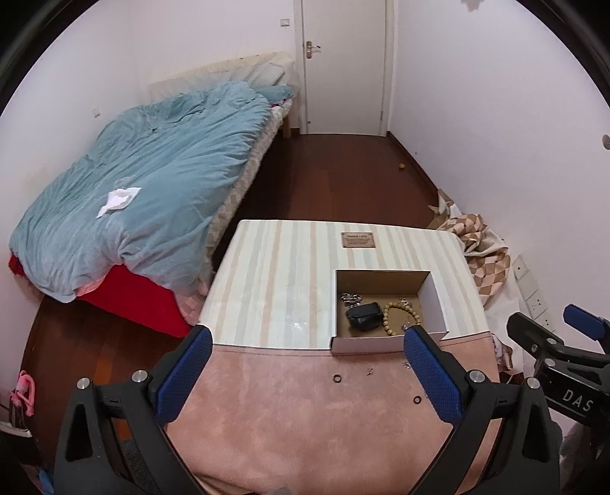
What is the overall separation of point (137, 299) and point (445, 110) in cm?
177.0

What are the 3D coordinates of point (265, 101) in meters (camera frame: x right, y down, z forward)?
(-0.259, -0.992, 1.216)

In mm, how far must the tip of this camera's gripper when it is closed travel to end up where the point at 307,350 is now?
257

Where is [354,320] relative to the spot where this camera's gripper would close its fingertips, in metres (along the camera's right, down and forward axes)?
(0.073, 0.060, 0.213)

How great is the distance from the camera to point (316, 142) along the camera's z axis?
6.755 ft

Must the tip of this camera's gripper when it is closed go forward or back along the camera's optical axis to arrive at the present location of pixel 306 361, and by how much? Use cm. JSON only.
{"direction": "forward", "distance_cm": 21.6}

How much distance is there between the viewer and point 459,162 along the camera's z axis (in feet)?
3.42

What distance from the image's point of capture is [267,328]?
38.8 cm

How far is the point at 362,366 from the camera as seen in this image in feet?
1.11

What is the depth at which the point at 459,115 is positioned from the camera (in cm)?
92.4

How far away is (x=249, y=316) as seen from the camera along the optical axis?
0.40 meters

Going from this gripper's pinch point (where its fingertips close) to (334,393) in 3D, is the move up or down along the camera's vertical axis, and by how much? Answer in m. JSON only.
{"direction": "down", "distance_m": 0.169}

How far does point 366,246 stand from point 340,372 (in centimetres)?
28.3

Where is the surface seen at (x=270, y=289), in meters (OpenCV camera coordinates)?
(-0.070, 0.059, 0.443)

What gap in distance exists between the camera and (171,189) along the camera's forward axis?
17.65 inches

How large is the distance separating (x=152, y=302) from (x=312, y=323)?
0.44 meters

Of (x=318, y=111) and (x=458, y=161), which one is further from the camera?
(x=318, y=111)

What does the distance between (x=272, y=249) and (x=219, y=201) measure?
0.21 meters

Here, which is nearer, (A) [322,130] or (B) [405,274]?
(B) [405,274]

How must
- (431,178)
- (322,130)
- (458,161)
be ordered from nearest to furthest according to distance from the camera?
(458,161) → (431,178) → (322,130)

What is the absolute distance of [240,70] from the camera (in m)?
1.58

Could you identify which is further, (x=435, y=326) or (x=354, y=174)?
(x=354, y=174)

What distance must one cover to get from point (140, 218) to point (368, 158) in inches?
72.57

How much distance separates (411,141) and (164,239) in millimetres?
1992

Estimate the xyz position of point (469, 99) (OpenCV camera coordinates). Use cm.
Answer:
(85.3, -83.6, 78.2)

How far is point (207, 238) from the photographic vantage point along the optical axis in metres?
0.57

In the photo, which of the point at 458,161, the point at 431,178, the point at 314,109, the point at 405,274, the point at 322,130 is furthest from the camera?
the point at 322,130
